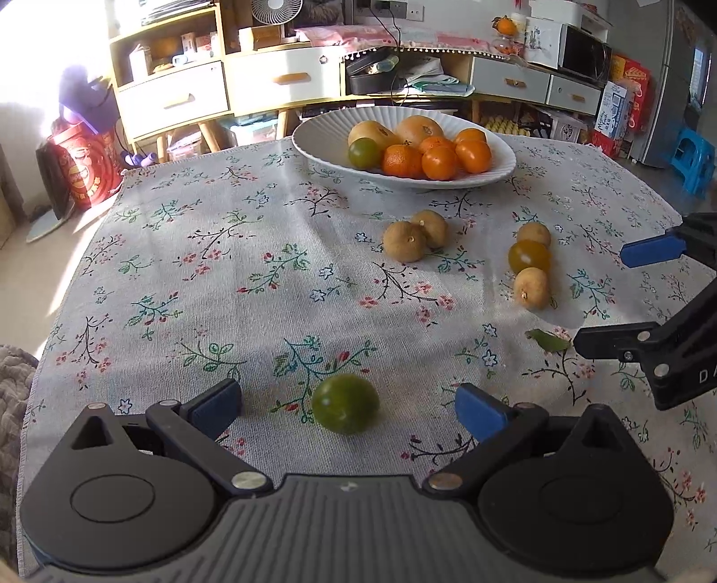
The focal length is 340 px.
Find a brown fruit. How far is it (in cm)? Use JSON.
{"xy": [404, 239], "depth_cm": 20.1}
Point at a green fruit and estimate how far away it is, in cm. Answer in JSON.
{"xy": [344, 403], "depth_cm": 12.6}
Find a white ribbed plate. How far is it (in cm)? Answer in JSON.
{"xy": [319, 138], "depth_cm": 29.3}
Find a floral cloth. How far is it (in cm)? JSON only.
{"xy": [242, 264], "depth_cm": 20.7}
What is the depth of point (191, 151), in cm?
100.3
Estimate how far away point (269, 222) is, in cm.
23.9
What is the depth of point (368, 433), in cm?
13.6
